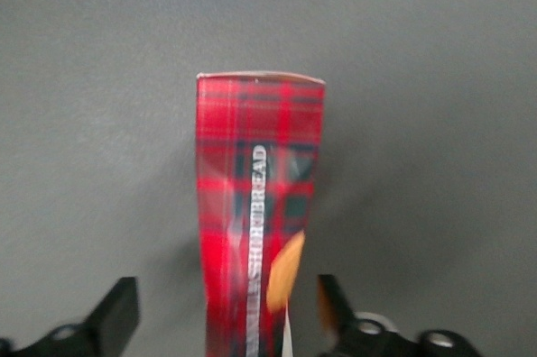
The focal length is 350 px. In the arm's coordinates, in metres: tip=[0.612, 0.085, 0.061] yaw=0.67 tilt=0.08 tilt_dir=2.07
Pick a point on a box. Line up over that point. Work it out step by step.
Box: at (257, 218)
Going straight down, the gripper lands at: (224, 280)
Offset right in the image ≈ 0.014 m
Offset up in the image ≈ 0.040 m
Image right, in the arm's axes = (cos(yaw), sin(yaw)) = (cos(0.67), sin(0.67)) = (0.784, 0.621)
Image up, in the arm's axes = (-sin(yaw), cos(yaw)) = (-0.621, 0.784)
Move = offset right × image right + offset up × image up = 0.014 × (0.784, 0.621) + 0.040 × (-0.621, 0.784) = (-0.014, 0.040) m
Goal = tip + move = (0.612, 0.085) + (-0.014, 0.040) = (0.598, 0.125) m
Distance to move = √((-0.014)² + 0.040²) = 0.042 m
Already lined up (within 0.02 m)? 0.042 ≥ 0.02, so no
